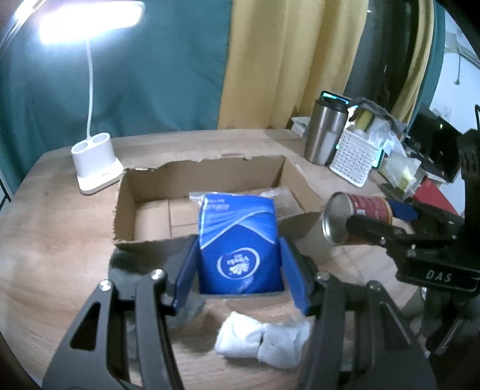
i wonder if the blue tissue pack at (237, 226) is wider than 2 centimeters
Yes
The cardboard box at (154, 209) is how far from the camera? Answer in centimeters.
25.8 centimeters
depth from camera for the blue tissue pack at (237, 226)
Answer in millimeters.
116 millimeters
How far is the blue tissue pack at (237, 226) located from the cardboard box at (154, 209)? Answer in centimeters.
19.2 centimeters
